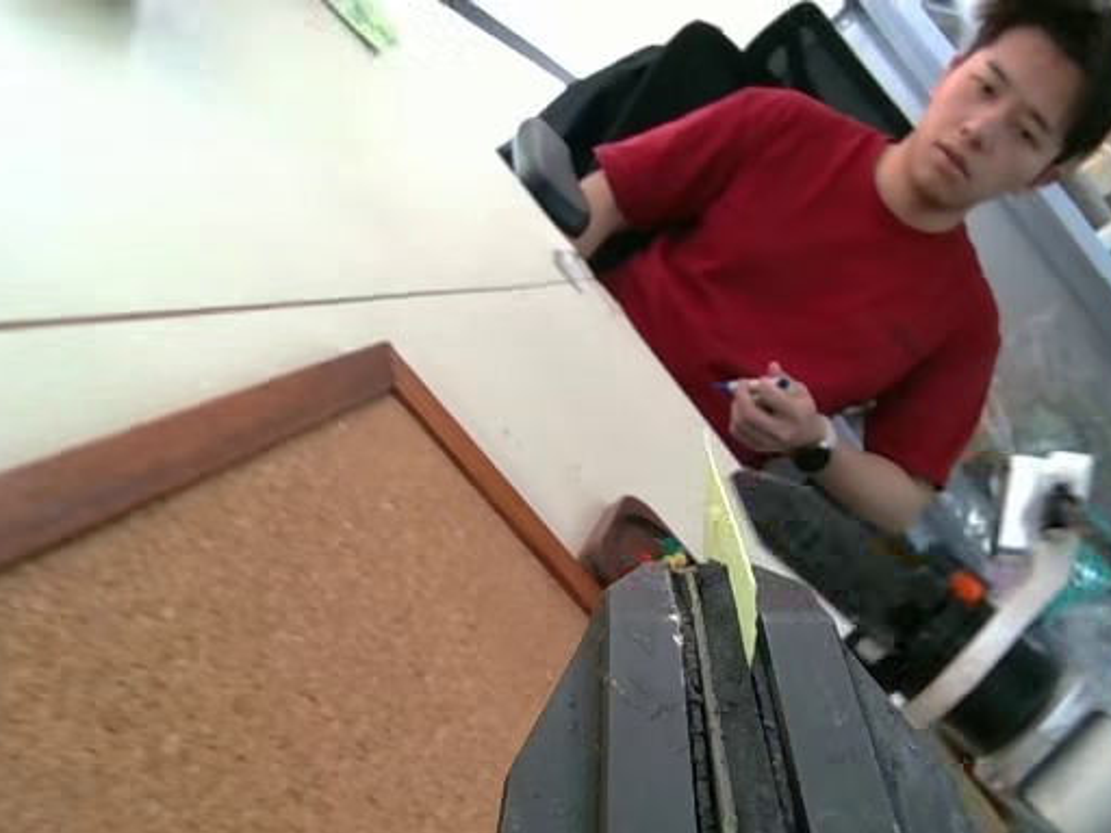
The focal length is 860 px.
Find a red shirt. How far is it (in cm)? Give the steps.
Location: (782, 261)
Edges: (671, 123), (951, 466)
Apparent size = √((951 - 671)² + (466 - 123)²) = 443 px
Physical size ≈ 48.1 cm
Depth = focal length · physical size / apparent size = 860 · 48.1 / 443 = 93.4 cm
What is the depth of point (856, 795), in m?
0.06
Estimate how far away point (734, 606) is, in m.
0.08
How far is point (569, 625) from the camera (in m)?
0.31
